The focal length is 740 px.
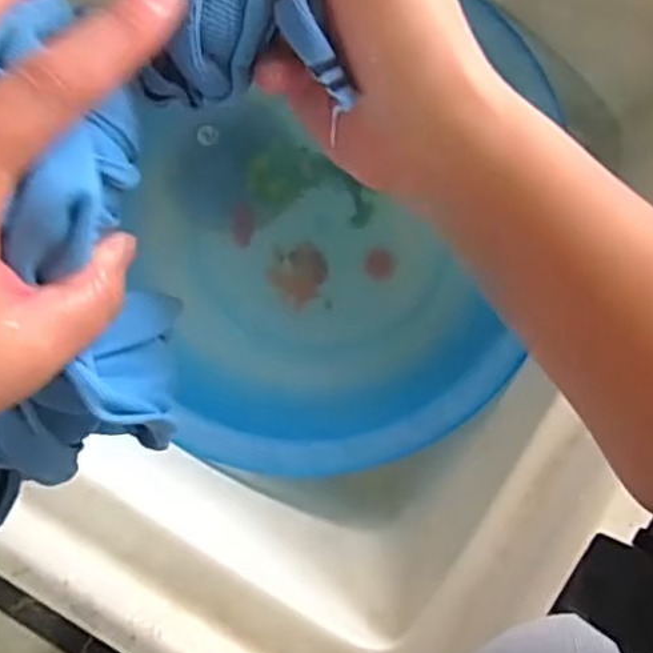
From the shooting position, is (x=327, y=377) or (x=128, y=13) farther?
(x=327, y=377)

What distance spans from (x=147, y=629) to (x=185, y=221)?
0.315 meters

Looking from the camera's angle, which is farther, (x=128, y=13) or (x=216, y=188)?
(x=216, y=188)

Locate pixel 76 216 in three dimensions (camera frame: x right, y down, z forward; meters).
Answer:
(-0.065, -0.029, 0.202)

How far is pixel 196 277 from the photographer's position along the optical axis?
23.99 inches

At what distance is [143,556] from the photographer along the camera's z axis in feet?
1.377

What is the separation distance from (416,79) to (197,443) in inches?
14.34

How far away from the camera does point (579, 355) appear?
23.6 centimetres

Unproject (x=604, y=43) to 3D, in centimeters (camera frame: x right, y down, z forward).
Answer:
(19.0, -19.4, 48.1)

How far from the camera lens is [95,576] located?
412mm

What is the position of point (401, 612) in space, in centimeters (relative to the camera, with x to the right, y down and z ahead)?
(4.6, 16.9, 44.1)

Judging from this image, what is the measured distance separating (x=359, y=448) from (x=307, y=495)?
0.126 m

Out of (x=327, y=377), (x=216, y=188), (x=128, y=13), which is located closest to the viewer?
(x=128, y=13)

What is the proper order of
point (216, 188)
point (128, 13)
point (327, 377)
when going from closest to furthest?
point (128, 13) → point (327, 377) → point (216, 188)

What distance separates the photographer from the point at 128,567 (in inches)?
16.42

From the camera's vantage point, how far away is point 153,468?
0.480m

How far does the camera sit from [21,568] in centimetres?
40.9

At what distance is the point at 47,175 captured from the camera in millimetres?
194

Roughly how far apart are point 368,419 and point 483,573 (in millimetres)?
136

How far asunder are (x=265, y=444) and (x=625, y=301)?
1.121 feet

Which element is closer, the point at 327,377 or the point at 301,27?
the point at 301,27

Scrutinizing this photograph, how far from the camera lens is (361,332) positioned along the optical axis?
0.608 m

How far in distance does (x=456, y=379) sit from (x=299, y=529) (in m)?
0.143
